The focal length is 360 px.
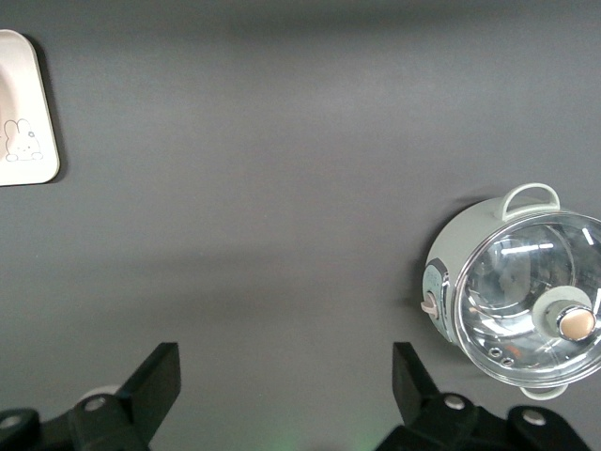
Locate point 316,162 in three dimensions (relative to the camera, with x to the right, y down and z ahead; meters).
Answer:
(0.022, -0.100, 0.564)

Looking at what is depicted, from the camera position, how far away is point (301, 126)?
553 mm

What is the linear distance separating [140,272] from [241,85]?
1.134ft

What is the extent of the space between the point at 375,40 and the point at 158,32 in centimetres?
31.8

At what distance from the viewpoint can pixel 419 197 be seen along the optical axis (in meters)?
0.572

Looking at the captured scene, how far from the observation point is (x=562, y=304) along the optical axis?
42.2 centimetres

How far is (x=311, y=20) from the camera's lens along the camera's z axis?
522 millimetres

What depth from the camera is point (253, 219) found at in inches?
23.04

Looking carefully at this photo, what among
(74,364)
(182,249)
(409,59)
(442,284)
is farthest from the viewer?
(74,364)

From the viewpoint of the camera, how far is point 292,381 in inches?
25.42

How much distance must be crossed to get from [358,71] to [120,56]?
13.96 inches

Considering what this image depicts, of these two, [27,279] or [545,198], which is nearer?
[545,198]

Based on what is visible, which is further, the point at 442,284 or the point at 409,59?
the point at 409,59

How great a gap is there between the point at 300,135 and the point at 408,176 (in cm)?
17.9

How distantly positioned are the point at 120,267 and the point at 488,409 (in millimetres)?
693

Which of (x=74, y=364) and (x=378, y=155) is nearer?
(x=378, y=155)

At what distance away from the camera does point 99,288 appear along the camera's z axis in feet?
2.021

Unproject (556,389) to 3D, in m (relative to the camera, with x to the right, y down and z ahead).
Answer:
(0.349, 0.224, 0.496)

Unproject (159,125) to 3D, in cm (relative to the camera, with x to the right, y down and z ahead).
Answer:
(-22.1, -15.6, 55.7)

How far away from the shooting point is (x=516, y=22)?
1.695 feet

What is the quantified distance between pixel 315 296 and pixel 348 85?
1.112 ft

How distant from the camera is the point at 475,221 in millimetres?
502

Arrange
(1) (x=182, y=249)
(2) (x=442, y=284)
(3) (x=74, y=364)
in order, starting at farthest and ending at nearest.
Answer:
(3) (x=74, y=364) > (1) (x=182, y=249) > (2) (x=442, y=284)
